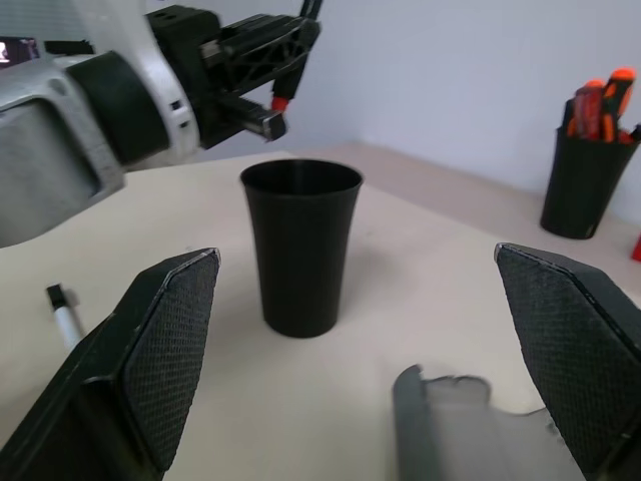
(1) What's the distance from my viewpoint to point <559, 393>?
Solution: approx. 2.9in
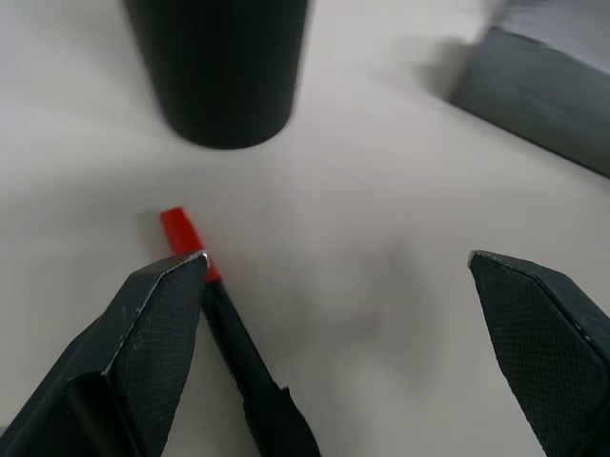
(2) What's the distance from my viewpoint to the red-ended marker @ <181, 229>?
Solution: approx. 5.1in
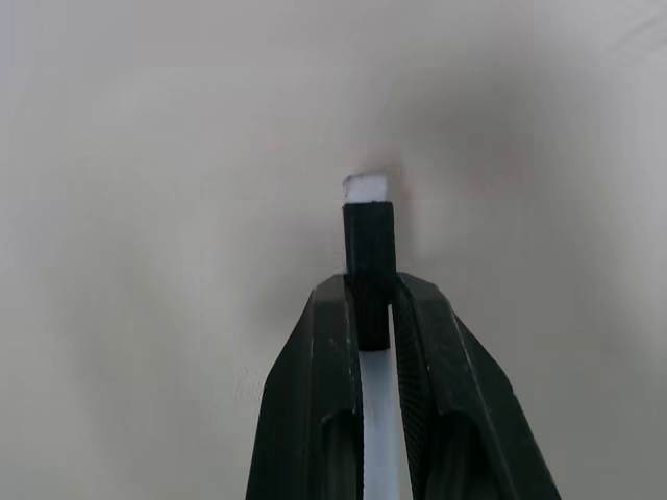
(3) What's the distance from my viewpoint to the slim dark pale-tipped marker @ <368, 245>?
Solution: approx. 3.6in
